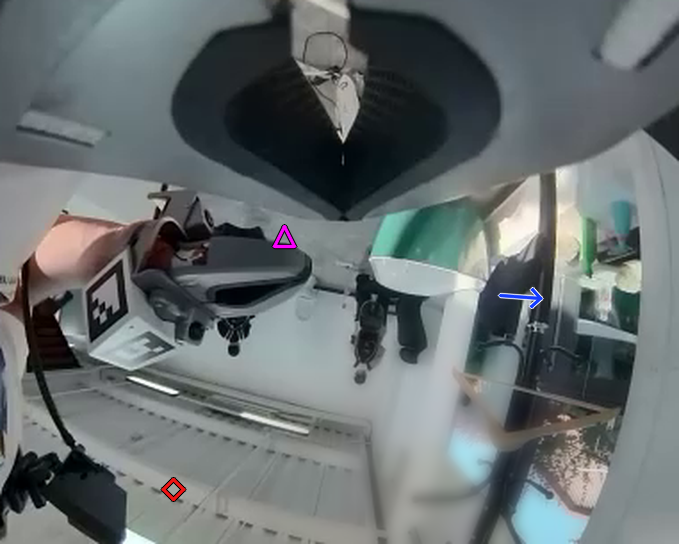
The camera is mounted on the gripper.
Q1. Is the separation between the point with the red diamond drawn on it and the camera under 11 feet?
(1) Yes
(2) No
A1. (1)

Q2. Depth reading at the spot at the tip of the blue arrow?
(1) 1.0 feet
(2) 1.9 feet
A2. (2)

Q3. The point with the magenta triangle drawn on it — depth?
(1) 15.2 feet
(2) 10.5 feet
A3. (2)

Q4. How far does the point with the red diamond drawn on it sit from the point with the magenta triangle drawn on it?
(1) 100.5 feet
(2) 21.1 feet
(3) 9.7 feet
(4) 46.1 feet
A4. (3)

